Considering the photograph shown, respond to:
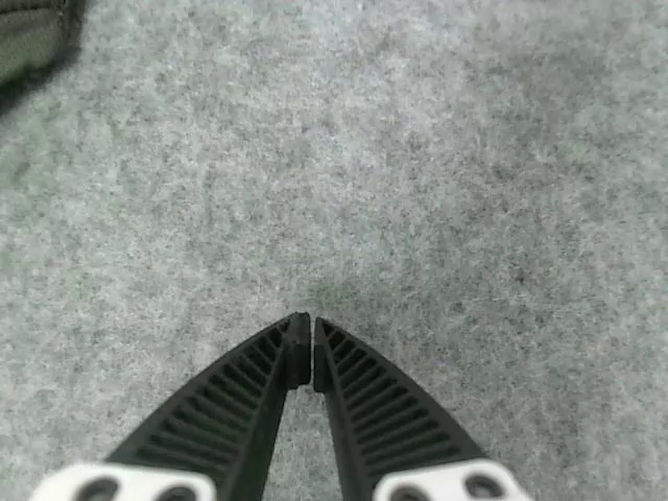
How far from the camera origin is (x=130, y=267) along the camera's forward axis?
0.140m

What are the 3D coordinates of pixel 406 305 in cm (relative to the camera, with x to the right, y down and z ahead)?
(1.8, 1.6, 13.9)

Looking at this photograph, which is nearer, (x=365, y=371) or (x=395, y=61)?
(x=365, y=371)

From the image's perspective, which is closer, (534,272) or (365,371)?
(365,371)

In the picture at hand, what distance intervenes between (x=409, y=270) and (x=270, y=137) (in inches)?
2.31

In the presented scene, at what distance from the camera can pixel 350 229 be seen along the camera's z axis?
14.1 cm

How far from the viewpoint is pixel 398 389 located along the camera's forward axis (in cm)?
10.0

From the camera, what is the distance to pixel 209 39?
14.7 centimetres

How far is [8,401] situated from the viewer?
5.35 inches

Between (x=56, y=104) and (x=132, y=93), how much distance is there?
0.023 m

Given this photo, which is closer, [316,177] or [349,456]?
[349,456]

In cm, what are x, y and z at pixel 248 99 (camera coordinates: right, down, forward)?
(-2.9, -4.7, 14.5)

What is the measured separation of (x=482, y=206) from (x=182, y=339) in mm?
98

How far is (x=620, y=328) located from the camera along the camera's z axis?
0.139m

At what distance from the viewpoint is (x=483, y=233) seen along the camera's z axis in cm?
14.1

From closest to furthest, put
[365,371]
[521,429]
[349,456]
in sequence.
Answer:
1. [349,456]
2. [365,371]
3. [521,429]

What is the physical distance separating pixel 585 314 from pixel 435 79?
0.274 feet

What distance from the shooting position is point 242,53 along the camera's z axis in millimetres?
147

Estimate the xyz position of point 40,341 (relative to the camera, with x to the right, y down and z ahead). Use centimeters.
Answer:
(-8.9, 2.6, 13.8)

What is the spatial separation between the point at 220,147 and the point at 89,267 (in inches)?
2.07

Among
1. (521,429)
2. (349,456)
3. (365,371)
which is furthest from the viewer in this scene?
(521,429)

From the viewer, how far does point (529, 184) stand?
143 millimetres

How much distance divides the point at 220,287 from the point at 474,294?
0.246ft
